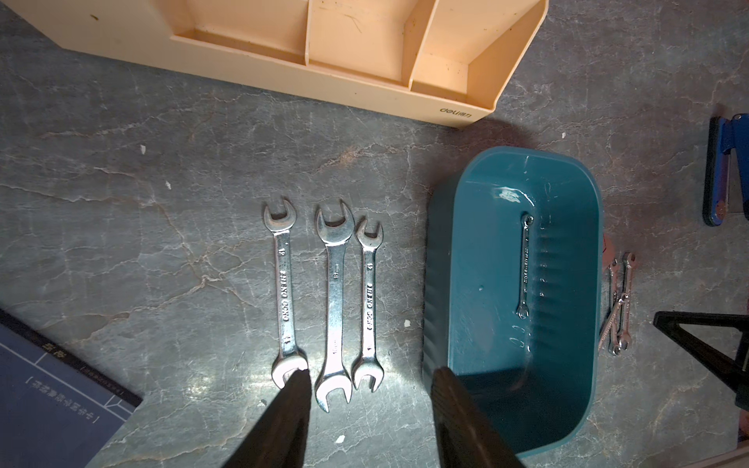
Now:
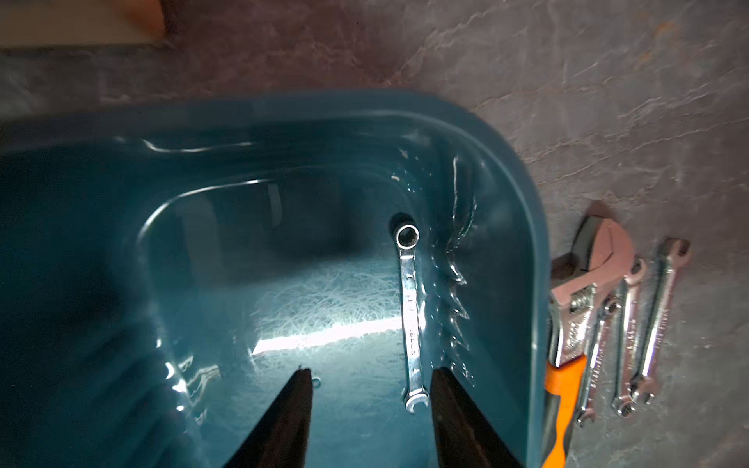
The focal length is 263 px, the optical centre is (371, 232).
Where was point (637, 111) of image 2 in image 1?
[608, 189]
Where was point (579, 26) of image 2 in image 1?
[586, 152]
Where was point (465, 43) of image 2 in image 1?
[549, 149]
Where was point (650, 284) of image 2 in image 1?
[620, 275]
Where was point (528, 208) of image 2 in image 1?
[597, 197]
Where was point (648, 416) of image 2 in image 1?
[626, 363]
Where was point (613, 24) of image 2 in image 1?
[597, 154]
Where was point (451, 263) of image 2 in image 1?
[546, 235]
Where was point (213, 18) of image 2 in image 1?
[474, 124]
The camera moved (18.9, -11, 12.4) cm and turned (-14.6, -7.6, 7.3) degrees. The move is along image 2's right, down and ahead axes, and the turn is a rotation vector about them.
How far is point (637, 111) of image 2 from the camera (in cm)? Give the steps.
Match in image 1: (608, 189)
Lens distortion: small
Without the rotation = (608, 189) rotated by (14.6, 7.6, -7.3) degrees = (697, 60)
Disparity in x = 697 - 637 = 60 px
Pixels from centre = 697 - 371 = 326 px
Depth = (focal length × move right - pixels from centre × move ahead) / disparity = (263 × 18.9 - 326 × 12.4) / 60 = (4970.7 - 4042.4) / 60 = 928.3 / 60 = 15.5 cm
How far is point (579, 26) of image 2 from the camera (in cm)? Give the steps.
Match in image 1: (586, 152)
Lens distortion: small, but non-square pixels can throw off triangulation
Depth by eye ≈ 13.3 cm
